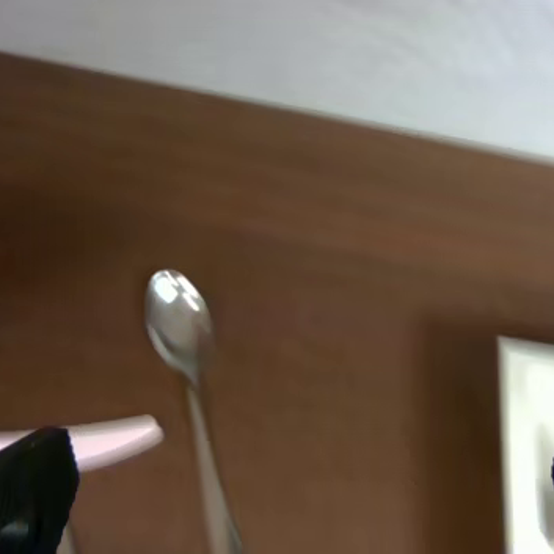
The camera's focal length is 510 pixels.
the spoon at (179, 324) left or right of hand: Left.
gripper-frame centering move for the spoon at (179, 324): Left 3.7 inches; down 4.4 inches.
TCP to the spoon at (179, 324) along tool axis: 8.9 inches.
